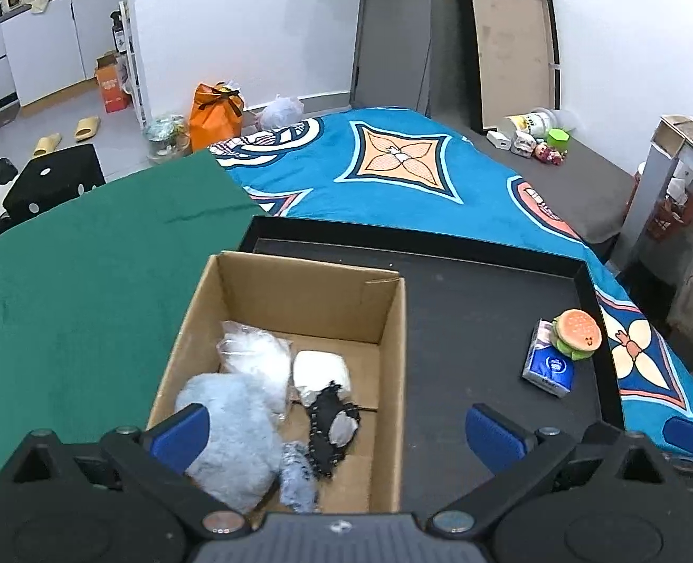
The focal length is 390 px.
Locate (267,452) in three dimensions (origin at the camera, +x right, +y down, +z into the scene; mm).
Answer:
(-50, 107, 227)

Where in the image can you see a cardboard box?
(390, 346)

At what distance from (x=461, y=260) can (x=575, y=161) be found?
0.582m

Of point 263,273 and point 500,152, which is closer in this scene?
point 263,273

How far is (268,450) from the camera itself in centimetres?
22.8

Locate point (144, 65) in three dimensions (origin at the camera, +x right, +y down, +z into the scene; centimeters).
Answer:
(-74.1, -82.6, 116.9)

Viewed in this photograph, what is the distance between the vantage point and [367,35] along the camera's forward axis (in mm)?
1502

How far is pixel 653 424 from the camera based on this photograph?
334 millimetres

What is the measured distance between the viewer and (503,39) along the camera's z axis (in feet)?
2.488

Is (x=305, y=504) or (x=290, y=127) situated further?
(x=290, y=127)

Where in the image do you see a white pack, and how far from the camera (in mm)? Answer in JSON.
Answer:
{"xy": [322, 375], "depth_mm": 311}

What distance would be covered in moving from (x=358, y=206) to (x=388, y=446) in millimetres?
359

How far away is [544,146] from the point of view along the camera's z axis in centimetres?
74.1

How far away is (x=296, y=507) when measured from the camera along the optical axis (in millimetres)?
232

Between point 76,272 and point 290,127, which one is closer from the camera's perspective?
point 76,272

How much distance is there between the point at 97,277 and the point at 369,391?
0.361 meters

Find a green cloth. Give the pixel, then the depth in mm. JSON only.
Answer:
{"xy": [53, 298], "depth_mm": 398}

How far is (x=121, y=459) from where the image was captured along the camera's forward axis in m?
0.071

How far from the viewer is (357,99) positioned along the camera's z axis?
1.768 metres

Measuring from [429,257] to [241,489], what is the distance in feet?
1.110

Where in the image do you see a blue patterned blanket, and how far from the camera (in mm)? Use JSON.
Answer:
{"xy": [396, 172], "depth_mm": 593}

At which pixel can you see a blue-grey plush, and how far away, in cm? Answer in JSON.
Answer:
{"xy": [231, 436], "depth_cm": 22.2}

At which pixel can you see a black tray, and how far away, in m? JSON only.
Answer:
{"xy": [480, 310], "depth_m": 0.420}
